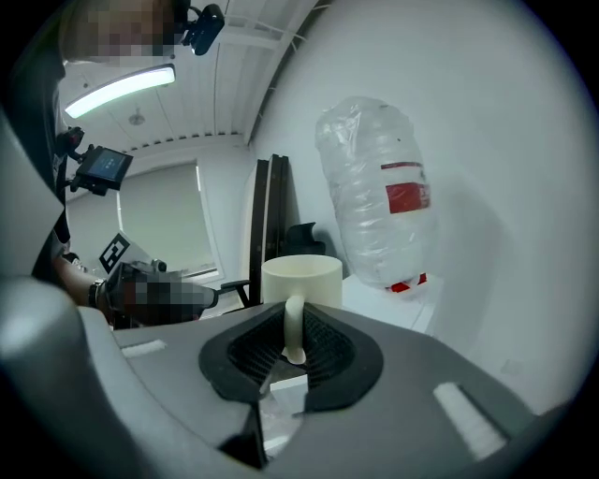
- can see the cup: yes
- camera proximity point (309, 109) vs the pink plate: not in this picture
